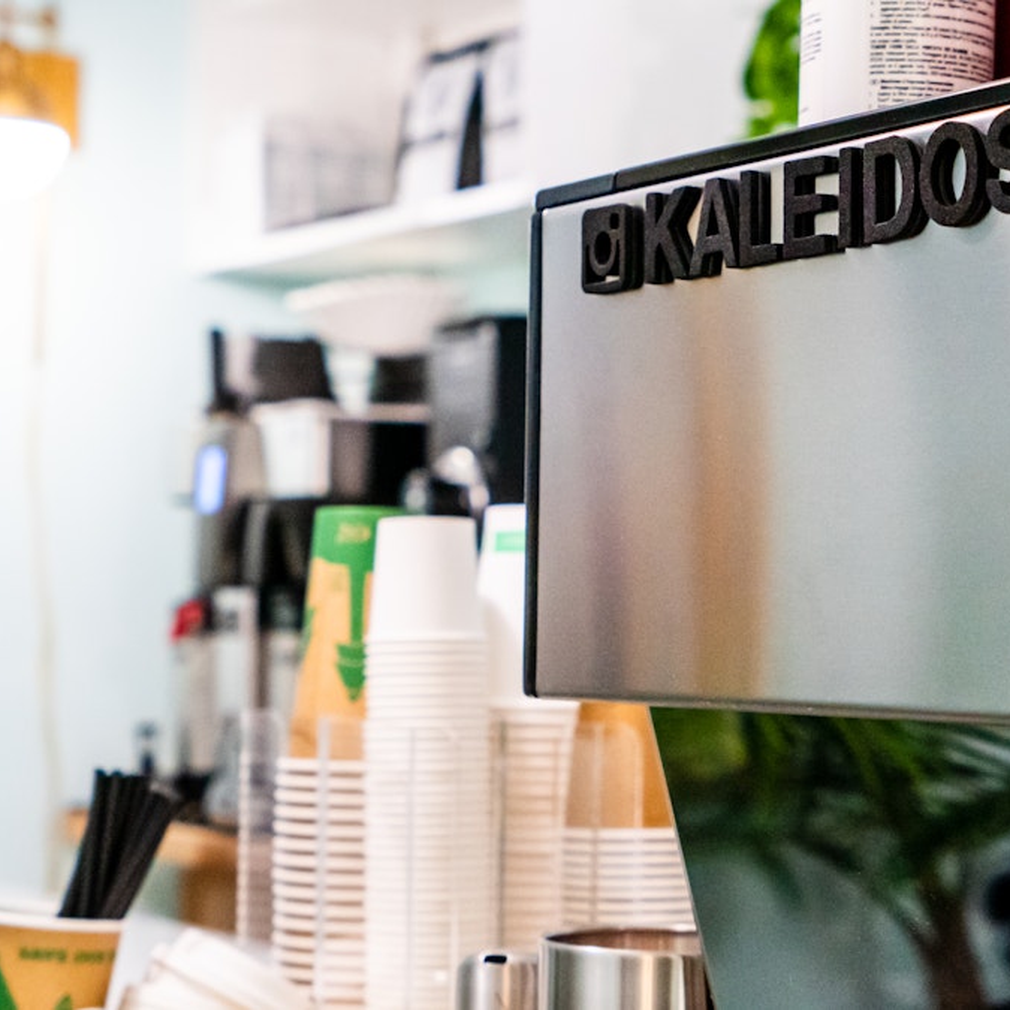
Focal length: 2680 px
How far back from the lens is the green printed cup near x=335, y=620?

1.43 metres

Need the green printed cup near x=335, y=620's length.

0.13 metres

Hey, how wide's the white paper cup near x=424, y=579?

0.06 metres

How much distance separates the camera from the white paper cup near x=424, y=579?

1.34 metres

